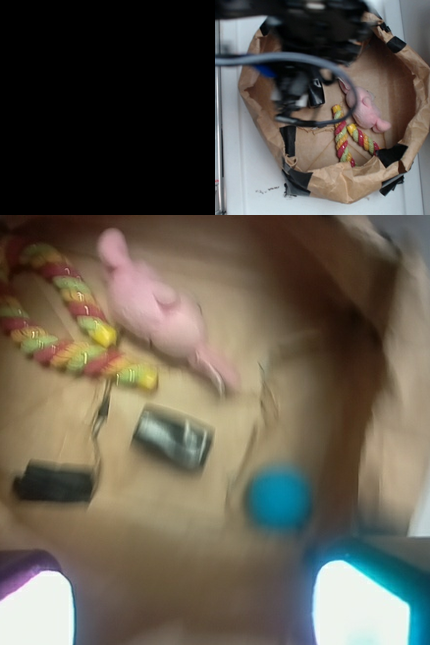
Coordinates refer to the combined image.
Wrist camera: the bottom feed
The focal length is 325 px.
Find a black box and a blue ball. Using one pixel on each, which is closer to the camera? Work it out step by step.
Black box: pixel (55, 483), depth ≈ 21.9 cm
Blue ball: pixel (281, 496), depth ≈ 18.8 cm
Compare the depths: 18.8 < 21.9
Answer: blue ball
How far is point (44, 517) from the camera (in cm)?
22.1
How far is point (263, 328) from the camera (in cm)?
21.9
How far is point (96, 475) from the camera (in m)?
0.222
